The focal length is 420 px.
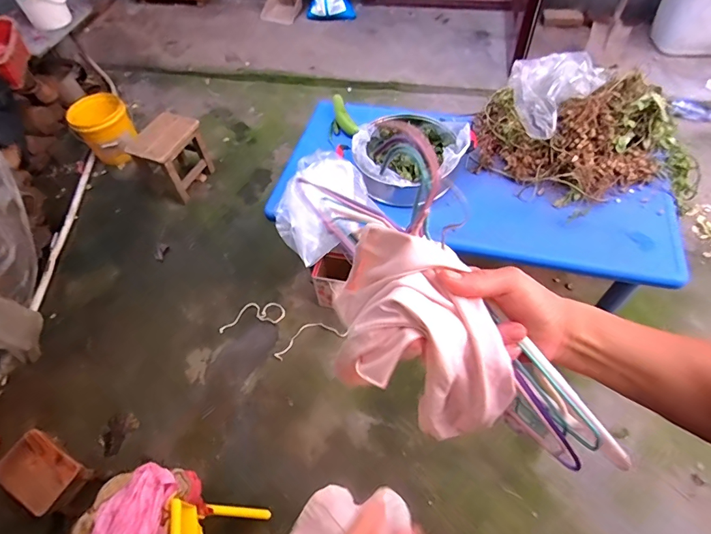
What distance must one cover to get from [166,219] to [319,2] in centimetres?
146.2

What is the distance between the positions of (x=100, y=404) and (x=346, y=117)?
1.261 metres

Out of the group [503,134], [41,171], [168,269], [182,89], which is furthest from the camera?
[182,89]

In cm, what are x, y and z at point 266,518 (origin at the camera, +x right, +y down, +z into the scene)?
(-25.3, 71.3, 119.0)

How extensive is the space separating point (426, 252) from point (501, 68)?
2060mm

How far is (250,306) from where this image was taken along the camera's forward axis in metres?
1.592

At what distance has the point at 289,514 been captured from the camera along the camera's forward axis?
120.6 centimetres

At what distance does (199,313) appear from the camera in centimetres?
156.9

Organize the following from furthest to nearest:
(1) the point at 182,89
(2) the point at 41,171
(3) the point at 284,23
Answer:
(3) the point at 284,23 > (1) the point at 182,89 > (2) the point at 41,171

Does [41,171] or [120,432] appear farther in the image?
[41,171]

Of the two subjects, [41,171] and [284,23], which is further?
[284,23]

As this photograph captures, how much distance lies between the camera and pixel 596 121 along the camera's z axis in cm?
113.4

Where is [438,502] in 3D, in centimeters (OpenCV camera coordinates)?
(23.1, 65.7, 116.9)

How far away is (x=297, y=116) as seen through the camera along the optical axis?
80.92 inches

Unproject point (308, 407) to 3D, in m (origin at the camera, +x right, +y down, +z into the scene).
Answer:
(-0.148, 0.446, 1.327)

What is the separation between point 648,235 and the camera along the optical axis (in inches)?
43.45

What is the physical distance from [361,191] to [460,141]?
0.326 metres

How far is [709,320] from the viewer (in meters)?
1.420

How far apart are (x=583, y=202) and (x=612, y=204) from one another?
10.8cm

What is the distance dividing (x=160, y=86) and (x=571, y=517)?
2566 millimetres

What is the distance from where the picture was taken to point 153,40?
7.707ft

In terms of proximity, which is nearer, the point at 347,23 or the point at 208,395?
the point at 208,395

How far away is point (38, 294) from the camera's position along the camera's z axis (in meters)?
1.579
